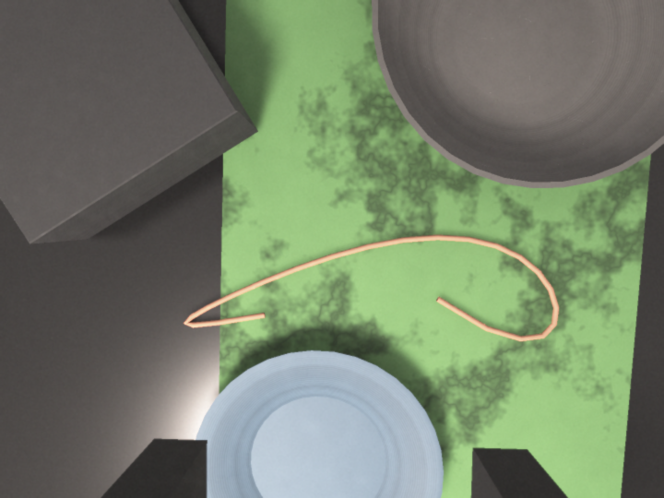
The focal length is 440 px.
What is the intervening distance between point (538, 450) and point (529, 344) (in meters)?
0.066

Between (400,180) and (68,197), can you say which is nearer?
(68,197)

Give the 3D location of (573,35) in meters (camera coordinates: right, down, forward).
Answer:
(0.135, -0.120, 0.248)

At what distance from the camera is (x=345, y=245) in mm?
264

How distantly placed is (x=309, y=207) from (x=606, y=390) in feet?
0.687

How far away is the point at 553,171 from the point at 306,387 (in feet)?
0.597

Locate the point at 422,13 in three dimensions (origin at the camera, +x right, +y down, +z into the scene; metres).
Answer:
(0.050, -0.130, 0.243)

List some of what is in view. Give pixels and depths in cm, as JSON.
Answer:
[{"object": "box", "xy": [104, 111], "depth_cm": 21.1}, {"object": "plate", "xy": [320, 432], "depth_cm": 26.8}, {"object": "bowl", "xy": [527, 83], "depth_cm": 25.0}]

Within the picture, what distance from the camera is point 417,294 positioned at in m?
0.265

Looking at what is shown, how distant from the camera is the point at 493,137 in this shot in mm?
246

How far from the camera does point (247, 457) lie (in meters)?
0.269

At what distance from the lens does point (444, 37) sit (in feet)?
0.818

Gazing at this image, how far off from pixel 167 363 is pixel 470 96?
0.790ft

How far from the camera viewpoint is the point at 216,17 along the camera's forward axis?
0.842 ft

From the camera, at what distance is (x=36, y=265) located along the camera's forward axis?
0.270 m

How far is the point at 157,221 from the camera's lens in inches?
10.49

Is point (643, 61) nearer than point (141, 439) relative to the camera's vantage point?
Yes
